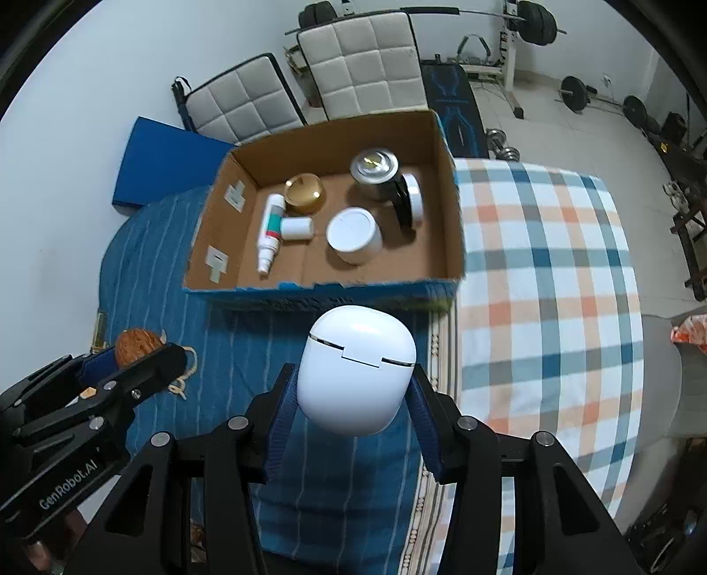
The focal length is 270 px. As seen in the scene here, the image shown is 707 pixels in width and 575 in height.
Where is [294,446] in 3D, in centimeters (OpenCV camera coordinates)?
(-7.4, 19.2, 31.6)

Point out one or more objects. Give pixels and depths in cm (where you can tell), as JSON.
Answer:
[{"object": "checked cloth", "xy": [553, 288], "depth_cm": 28.4}, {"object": "box", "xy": [453, 221]}, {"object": "white earbud case", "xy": [356, 369], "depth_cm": 10.0}]

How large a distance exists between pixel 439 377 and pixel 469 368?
3.6 centimetres

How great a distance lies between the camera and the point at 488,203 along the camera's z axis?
33.8 cm

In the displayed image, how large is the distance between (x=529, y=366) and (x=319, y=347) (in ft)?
0.94

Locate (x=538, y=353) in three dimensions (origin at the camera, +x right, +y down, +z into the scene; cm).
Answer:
(22.8, 6.5, 27.0)

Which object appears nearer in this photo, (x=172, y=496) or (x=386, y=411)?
(x=172, y=496)

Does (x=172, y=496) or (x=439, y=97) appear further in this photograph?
(x=439, y=97)

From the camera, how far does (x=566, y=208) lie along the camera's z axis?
0.988 feet

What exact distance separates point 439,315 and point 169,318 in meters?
0.46

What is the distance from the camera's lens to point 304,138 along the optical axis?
0.35 metres

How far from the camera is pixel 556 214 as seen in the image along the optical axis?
1.000 feet

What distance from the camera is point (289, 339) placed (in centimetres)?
35.9

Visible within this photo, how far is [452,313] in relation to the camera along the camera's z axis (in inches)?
12.29

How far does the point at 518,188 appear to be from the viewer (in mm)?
331

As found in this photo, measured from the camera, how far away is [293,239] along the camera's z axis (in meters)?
0.39

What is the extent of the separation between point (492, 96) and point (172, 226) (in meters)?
1.94

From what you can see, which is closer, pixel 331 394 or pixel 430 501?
pixel 331 394
